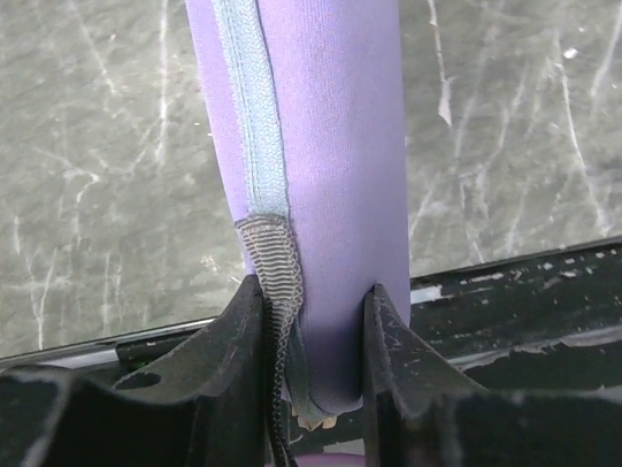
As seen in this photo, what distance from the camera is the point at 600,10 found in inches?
11.86

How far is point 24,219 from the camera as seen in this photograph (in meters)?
0.360

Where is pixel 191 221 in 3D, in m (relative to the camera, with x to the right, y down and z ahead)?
(-0.083, -0.008, 0.355)

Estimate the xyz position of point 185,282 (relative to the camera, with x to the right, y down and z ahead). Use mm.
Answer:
(-91, 36, 370)

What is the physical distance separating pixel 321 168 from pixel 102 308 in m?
0.316

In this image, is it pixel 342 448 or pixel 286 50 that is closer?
pixel 286 50

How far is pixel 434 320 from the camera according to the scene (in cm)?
36.9

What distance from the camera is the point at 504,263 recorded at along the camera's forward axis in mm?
356

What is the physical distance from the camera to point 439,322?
36.9cm

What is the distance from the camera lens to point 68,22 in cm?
31.9

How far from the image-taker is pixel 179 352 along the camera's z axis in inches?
3.67

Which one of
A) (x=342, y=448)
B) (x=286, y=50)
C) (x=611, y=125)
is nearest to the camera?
(x=286, y=50)

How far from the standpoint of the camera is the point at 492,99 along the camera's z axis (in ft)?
1.052

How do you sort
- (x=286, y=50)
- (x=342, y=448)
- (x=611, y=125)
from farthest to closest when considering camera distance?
(x=342, y=448) > (x=611, y=125) > (x=286, y=50)

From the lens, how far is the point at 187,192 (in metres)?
0.349

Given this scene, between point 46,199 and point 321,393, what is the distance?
30.0 centimetres

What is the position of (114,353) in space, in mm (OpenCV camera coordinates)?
(-149, 92, 388)

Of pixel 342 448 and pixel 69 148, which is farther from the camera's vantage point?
pixel 342 448

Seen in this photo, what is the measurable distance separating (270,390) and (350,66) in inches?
3.01

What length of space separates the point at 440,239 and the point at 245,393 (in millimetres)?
285

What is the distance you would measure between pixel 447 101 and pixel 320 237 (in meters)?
0.241

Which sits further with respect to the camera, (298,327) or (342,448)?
(342,448)

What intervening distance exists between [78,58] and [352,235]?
283 millimetres
